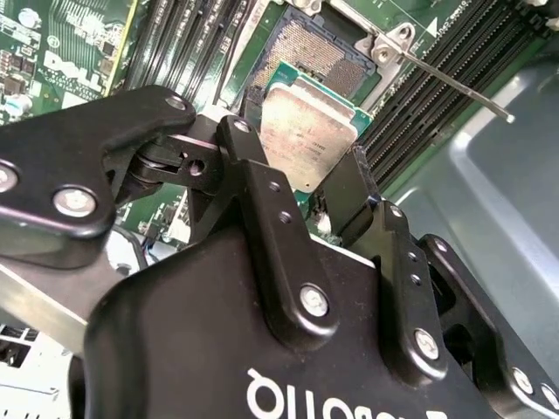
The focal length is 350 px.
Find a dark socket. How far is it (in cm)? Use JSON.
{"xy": [314, 50], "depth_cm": 16.2}
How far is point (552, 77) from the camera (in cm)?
16.3
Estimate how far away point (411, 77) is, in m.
0.176
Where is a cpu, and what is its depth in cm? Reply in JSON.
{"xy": [307, 140], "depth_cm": 15.2}
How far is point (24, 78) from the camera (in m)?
0.170
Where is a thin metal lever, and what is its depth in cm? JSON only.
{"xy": [454, 83], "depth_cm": 13.3}
